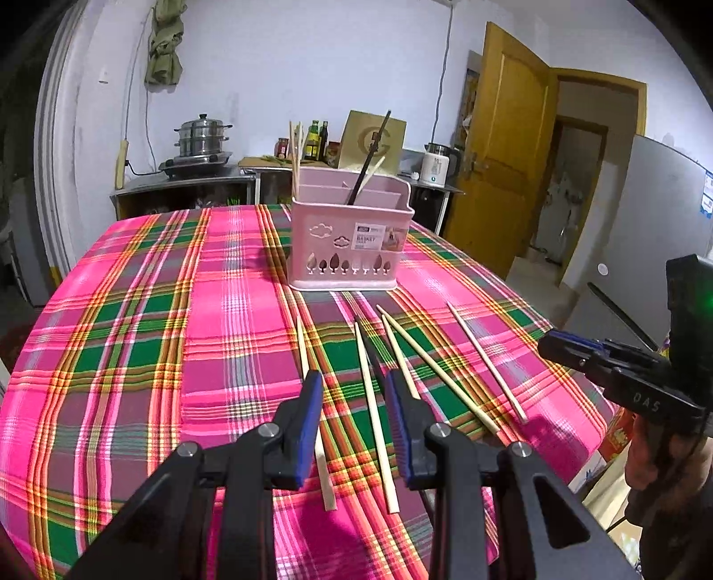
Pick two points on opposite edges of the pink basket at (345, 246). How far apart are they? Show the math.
Real span ≈ 13.9 cm
Edge pixels: (291, 228), (406, 236)
Span in pixels = sqrt((406 - 291)^2 + (236 - 228)^2) = 115 px
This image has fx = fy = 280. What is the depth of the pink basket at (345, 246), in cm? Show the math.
Distance from the camera = focal length * real span / span in pixels = 280 * 13.9 / 115 = 33.8 cm
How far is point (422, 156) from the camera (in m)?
1.415
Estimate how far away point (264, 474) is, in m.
0.061
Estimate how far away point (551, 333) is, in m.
0.165
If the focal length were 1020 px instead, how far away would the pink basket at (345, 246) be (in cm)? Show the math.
Distance from the camera = focal length * real span / span in pixels = 1020 * 13.9 / 115 = 123.3 cm
